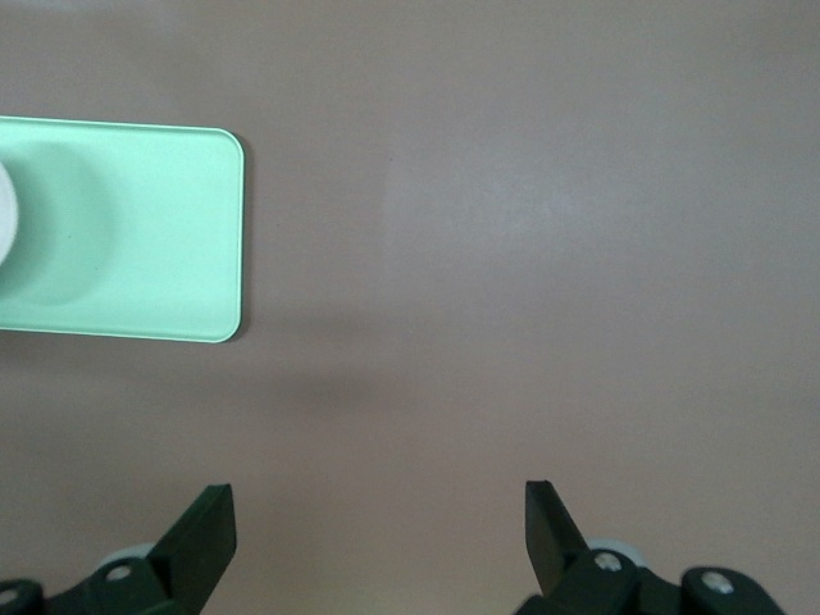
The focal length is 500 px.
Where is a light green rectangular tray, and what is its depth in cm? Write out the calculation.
Position in the image: (126, 250)
Edge pixels: (20, 224), (241, 237)
Size in pixels = √((241 - 20)² + (237 - 224)²) = 221 px
Physical size ≈ 28.3 cm
Depth = focal length · physical size / size in pixels = 500 · 28.3 / 221 = 64.0 cm
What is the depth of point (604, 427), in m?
0.64
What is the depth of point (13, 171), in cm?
61.1
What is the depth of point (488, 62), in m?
0.59
